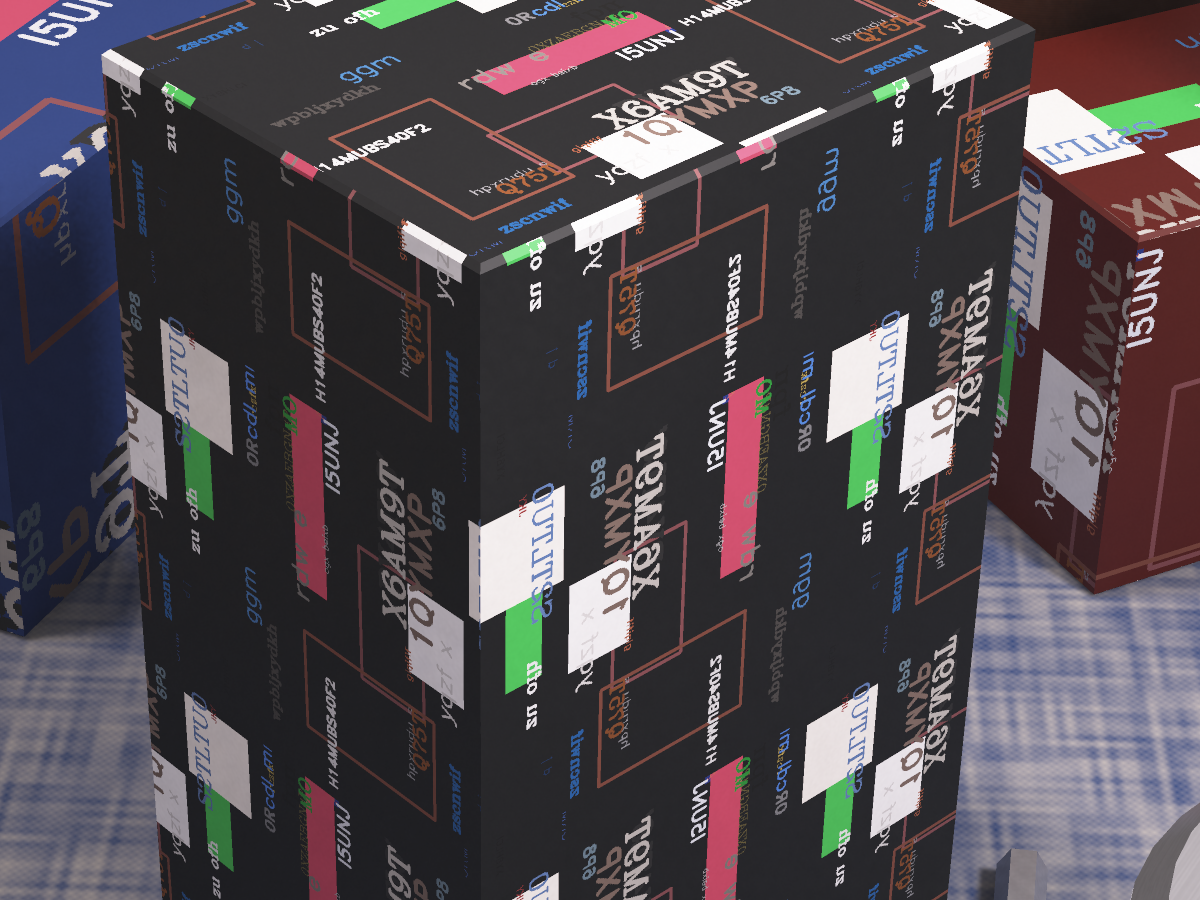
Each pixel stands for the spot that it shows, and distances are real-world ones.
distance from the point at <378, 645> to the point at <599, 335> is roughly 52 millimetres
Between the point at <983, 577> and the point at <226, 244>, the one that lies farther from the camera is the point at <983, 577>.
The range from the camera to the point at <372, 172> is 369 millimetres.
